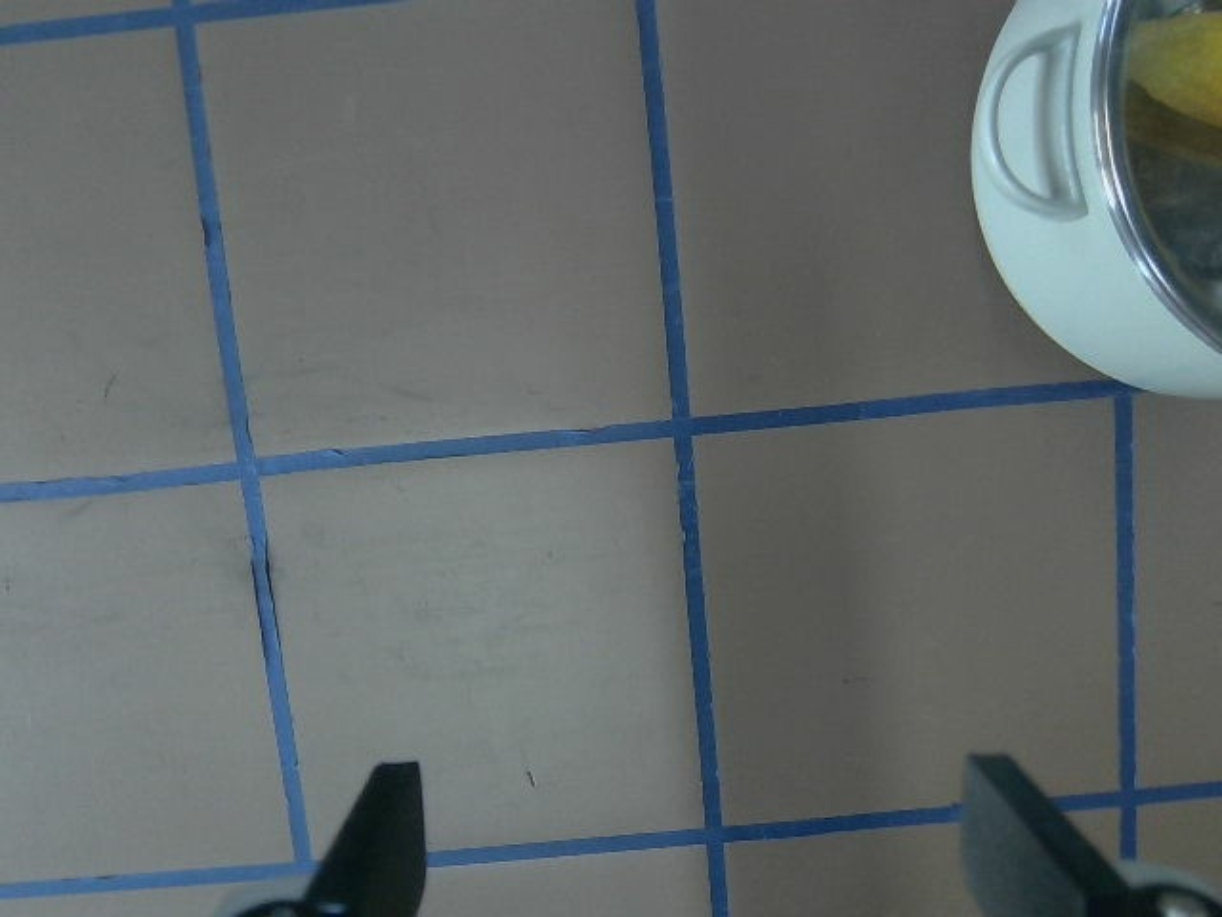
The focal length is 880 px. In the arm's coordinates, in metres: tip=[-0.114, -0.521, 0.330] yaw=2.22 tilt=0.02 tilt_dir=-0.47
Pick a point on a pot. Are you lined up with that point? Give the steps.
Pot: pixel (1096, 161)
Spot straight below the gripper: (647, 498)
Error right in the image ≈ 0.171 m
Error up in the image ≈ 0.150 m
Image right, in the arm's axes = (cos(yaw), sin(yaw)) = (cos(2.22), sin(2.22)) = (-0.605, 0.797)
Image up, in the arm's axes = (-sin(yaw), cos(yaw)) = (-0.797, -0.605)
Move = error right × image right + error up × image up = 0.171 × (-0.605, 0.797) + 0.150 × (-0.797, -0.605) = (-0.223, 0.046) m
Goal = tip + move = (-0.114, -0.521) + (-0.223, 0.046) = (-0.337, -0.475) m
Distance to move = √((-0.223)² + 0.046²) = 0.228 m
Lined up (within 0.02 m)? 0.228 ≥ 0.02, so no
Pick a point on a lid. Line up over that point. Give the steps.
Lid: pixel (1159, 46)
Spot straight below the gripper: (647, 498)
Error right in the image ≈ 0.223 m
Error up in the image ≈ 0.208 m
Image right, in the arm's axes = (cos(yaw), sin(yaw)) = (cos(2.22), sin(2.22)) = (-0.605, 0.797)
Image up, in the arm's axes = (-sin(yaw), cos(yaw)) = (-0.797, -0.605)
Move = error right × image right + error up × image up = 0.223 × (-0.605, 0.797) + 0.208 × (-0.797, -0.605) = (-0.301, 0.052) m
Goal = tip + move = (-0.114, -0.521) + (-0.301, 0.052) = (-0.415, -0.469) m
Distance to move = √((-0.301)² + 0.052²) = 0.305 m
Lined up already (within 0.02 m)? 0.305 ≥ 0.02, so no
